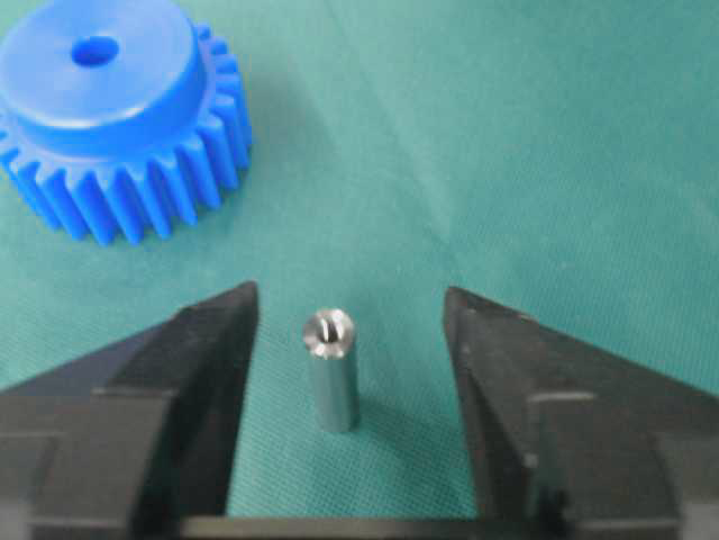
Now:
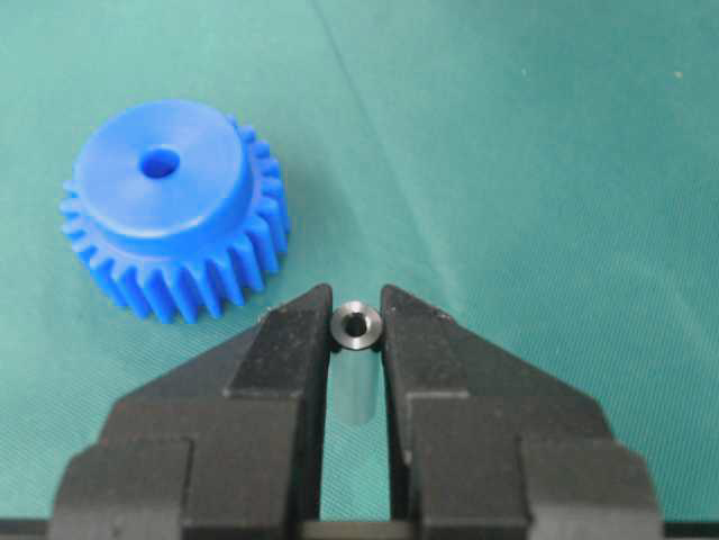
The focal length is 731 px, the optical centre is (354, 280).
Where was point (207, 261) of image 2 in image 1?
[149, 163]
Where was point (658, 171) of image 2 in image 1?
[671, 78]
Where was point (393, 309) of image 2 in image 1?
on the gripper
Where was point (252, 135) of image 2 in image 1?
[207, 31]
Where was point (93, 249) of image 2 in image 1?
[16, 151]
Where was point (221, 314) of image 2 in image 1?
[170, 234]
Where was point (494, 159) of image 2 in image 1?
[485, 68]
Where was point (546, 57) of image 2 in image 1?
out of view
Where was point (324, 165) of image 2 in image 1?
[292, 77]
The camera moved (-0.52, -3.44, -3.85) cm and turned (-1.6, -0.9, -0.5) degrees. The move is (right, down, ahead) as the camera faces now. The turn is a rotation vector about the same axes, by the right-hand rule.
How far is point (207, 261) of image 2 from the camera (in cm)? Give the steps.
In image 1: (149, 163)
Lens distortion: small
With the camera's turn undone = (149, 163) rotated by (1.6, 0.9, 0.5) degrees = (161, 141)
Parallax in y = 141 - 261 = -120 px
Pixels from centre = 141 - 280 = -139 px
Depth = (focal length * move down - pixels from centre * move ahead) / parallax = (731 * (-3.44) - (-139) * (-3.85)) / (-120) = (-2514.64 - 535.15) / (-120) = -3049.79 / (-120) = 25.4 cm
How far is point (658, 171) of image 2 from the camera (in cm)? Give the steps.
In image 1: (671, 78)
Lens distortion: small
With the camera's turn undone = (671, 78) rotated by (1.6, 0.9, 0.5) degrees = (689, 57)
Parallax in y = 57 - 171 = -114 px
Pixels from centre = 57 - 280 = -223 px
Depth = (focal length * move down - pixels from centre * move ahead) / parallax = (731 * (-3.44) - (-223) * (-3.85)) / (-114) = (-2514.64 - 858.55) / (-114) = -3373.19 / (-114) = 29.6 cm
